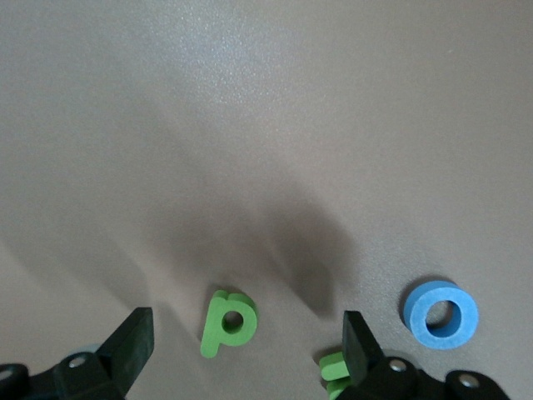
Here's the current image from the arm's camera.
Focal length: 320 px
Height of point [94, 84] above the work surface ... 0 millimetres
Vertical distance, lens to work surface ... 152 millimetres
